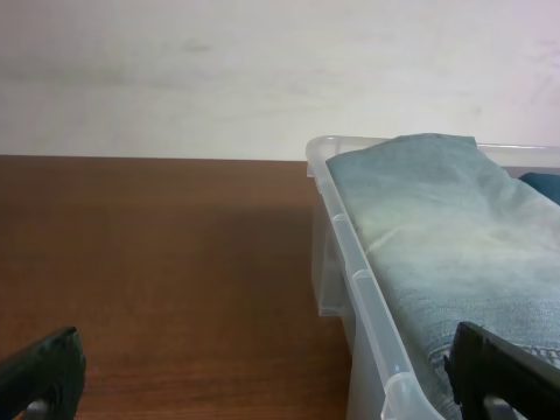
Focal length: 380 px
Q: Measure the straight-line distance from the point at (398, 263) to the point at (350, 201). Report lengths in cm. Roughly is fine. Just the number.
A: 7
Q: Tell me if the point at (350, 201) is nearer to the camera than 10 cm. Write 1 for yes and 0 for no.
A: 0
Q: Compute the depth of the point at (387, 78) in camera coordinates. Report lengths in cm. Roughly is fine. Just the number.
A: 59
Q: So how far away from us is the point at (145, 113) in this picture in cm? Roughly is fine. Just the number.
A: 57
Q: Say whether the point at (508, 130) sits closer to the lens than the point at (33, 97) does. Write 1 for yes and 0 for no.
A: 0
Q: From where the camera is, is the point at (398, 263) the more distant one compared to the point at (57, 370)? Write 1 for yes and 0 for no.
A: 1
